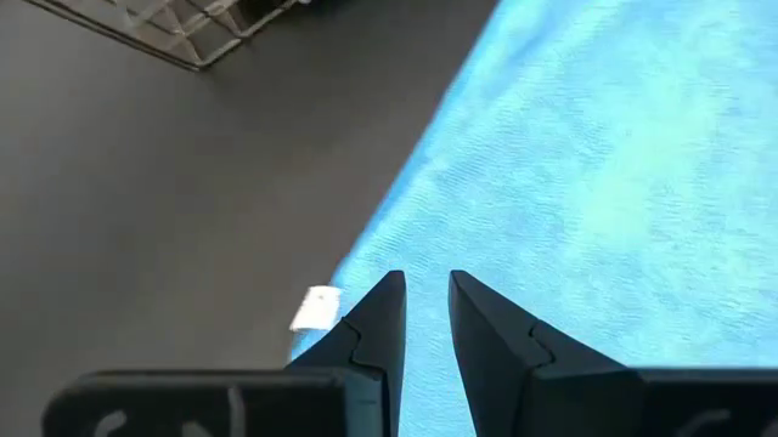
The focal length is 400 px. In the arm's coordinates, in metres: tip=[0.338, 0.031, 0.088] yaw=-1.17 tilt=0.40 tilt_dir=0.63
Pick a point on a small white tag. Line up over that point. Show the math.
Small white tag: at (317, 313)
Spot straight below the gripper: (429, 265)
Offset right in the image ≈ -0.059 m
Offset up in the image ≈ -0.025 m
Image right, in the arm's axes = (cos(yaw), sin(yaw)) = (cos(-1.17), sin(-1.17)) = (0.390, -0.921)
Image up, in the arm's axes = (-sin(yaw), cos(yaw)) = (0.921, 0.390)
Move = offset right × image right + offset up × image up = -0.059 × (0.390, -0.921) + (-0.025) × (0.921, 0.390) = (-0.046, 0.045) m
New position = tip + move = (0.338, 0.031) + (-0.046, 0.045) = (0.292, 0.076) m
Distance to move = √((-0.046)² + 0.045²) = 0.064 m
Lined up already (within 0.02 m)? 0.064 ≥ 0.02, so no
